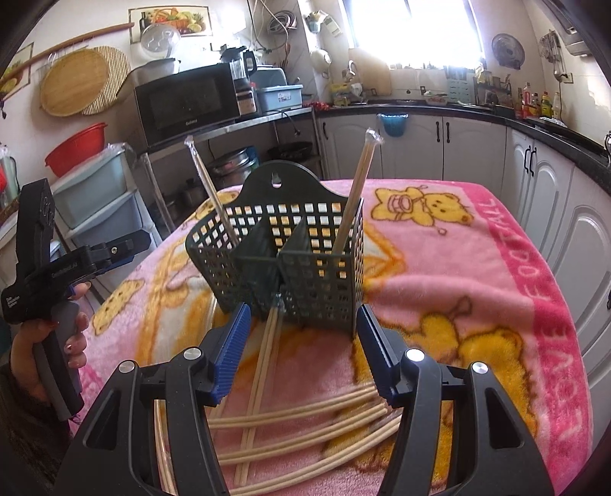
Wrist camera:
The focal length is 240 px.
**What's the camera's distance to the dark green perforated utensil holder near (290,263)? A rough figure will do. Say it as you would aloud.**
twenty centimetres

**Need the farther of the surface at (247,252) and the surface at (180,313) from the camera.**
the surface at (180,313)

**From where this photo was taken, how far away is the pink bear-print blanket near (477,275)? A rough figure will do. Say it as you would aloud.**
twenty-five centimetres

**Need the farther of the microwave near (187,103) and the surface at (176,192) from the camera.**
the surface at (176,192)

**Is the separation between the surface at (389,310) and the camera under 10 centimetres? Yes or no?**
no

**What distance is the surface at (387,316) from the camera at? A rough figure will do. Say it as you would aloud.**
twenty-four centimetres

